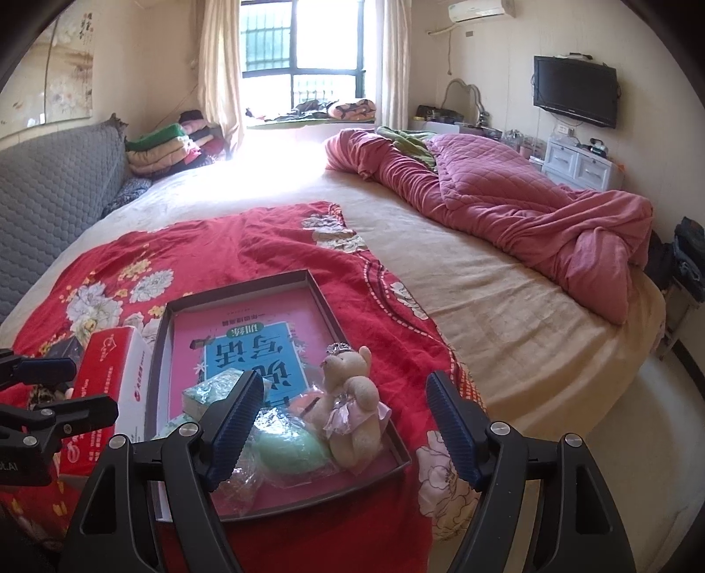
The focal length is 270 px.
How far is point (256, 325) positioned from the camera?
348 millimetres

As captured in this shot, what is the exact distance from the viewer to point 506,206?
1.772ft

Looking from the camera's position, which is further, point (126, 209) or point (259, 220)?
point (126, 209)

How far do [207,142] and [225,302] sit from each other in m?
2.31

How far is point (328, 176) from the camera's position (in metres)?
1.01

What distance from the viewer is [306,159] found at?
1.33 meters

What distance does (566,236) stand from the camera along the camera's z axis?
42.8 centimetres

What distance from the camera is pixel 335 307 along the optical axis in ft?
1.22

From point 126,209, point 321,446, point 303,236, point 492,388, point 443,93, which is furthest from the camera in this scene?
point 443,93

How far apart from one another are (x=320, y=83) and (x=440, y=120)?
1656 millimetres

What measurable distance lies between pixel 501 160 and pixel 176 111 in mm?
2829

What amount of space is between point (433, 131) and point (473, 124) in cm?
72.9

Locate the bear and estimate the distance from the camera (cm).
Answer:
[353,397], 21.0 cm

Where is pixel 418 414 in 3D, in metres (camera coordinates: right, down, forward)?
(0.070, 0.110, 0.243)

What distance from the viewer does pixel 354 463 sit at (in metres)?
0.18

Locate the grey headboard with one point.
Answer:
(53, 194)

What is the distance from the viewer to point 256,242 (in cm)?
52.2

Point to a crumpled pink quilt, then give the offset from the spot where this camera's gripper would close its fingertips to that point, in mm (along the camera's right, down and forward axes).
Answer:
[529, 212], offset (439, -252, 395)

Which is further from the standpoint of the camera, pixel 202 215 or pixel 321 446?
pixel 202 215

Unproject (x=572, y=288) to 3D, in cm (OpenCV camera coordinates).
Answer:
(43.2, -2.6, 39.0)
